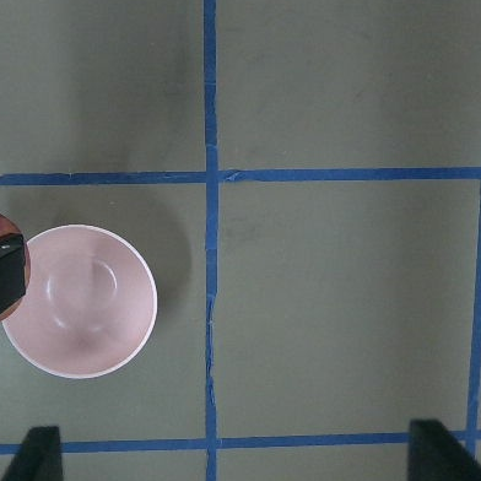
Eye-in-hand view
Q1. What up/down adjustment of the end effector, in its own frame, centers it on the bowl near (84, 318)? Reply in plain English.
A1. It's 5.3 cm down.

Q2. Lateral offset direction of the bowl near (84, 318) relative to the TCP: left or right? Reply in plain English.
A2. For the bowl near (84, 318), it's left.

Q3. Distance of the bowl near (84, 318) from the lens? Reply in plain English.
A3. That's 49.7 cm.

